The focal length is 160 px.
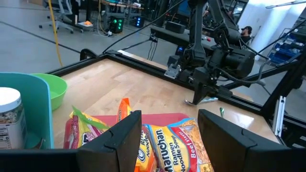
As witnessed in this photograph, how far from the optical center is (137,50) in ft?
12.232

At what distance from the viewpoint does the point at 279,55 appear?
4.673 meters

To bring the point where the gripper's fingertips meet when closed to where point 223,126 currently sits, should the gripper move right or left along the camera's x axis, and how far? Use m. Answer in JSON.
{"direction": "right", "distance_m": 0.024}

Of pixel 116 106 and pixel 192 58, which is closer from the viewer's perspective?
pixel 116 106

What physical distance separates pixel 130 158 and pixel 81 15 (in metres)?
5.270

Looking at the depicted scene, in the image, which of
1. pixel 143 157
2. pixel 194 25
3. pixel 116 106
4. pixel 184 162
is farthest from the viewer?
pixel 194 25

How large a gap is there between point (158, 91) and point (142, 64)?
0.707 ft

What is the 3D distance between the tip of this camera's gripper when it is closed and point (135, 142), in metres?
0.032

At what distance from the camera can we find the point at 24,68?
6.369 ft

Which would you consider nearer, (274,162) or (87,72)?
(274,162)

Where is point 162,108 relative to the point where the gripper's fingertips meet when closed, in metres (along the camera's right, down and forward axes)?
(0.015, 0.045, 0.376)

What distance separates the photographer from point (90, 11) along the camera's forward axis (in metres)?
4.392

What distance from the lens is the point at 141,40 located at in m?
4.769

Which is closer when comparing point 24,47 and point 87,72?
point 87,72

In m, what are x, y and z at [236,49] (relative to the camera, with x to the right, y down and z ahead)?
(0.252, -0.117, 0.472)

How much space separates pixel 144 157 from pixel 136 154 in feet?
0.451

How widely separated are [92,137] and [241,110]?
604 millimetres

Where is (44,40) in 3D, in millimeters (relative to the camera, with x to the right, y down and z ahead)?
(-2074, -886, 2900)

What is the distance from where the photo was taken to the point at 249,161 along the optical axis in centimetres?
5.6

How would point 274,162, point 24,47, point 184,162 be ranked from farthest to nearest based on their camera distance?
point 24,47, point 184,162, point 274,162

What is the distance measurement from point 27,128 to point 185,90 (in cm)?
51.4

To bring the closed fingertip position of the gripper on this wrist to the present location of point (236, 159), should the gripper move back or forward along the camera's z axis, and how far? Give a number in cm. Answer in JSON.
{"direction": "back", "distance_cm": 4.6}

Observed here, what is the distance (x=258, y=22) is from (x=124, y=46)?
3.872 metres

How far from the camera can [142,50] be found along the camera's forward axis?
3.863 m

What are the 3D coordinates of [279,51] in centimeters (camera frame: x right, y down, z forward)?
(382.2, -109.4, 467.6)

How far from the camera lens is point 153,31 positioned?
3.491 feet

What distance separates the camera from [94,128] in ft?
0.670
